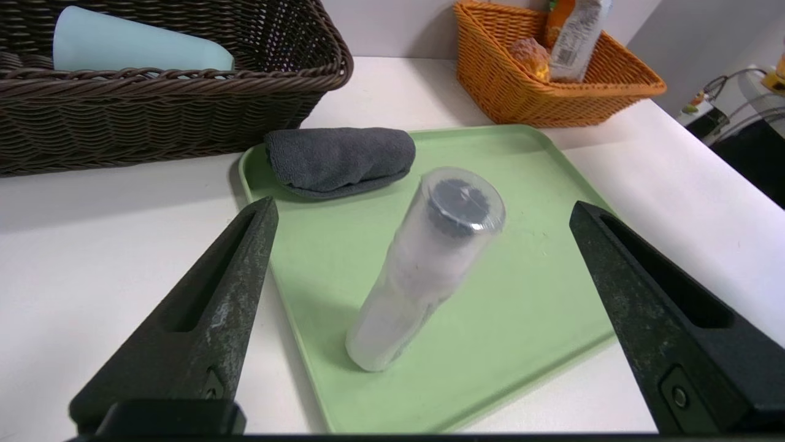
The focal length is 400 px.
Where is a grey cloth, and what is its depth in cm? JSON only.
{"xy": [331, 163], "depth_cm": 31.6}
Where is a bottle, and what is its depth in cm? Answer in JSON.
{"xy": [454, 220], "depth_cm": 15.6}
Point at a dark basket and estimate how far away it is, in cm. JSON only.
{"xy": [86, 118], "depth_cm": 24.7}
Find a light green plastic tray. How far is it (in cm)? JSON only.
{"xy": [522, 320], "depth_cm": 32.5}
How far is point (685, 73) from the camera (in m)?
1.16
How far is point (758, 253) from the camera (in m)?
0.51
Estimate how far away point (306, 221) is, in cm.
32.2
